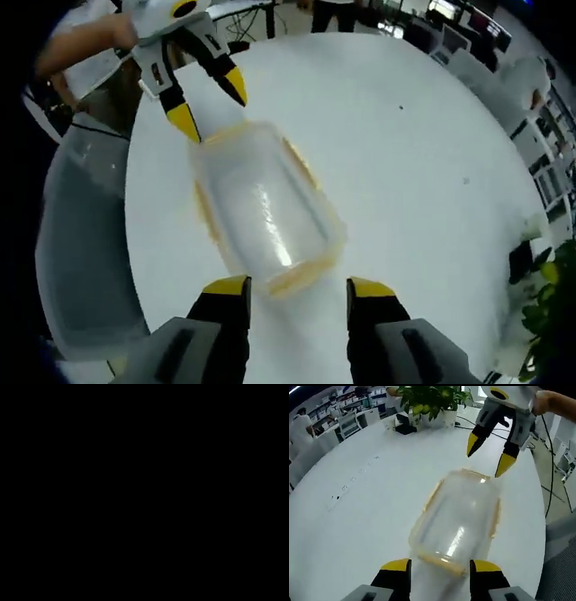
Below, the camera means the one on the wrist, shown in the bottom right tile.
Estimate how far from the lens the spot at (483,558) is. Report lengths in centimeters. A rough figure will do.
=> 19 centimeters
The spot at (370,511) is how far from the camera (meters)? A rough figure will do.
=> 0.26 meters
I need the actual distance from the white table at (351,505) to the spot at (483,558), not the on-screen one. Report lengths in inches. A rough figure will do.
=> 13 inches
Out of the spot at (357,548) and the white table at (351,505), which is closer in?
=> the spot at (357,548)
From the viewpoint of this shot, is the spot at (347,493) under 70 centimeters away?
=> yes
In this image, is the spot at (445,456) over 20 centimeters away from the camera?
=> yes
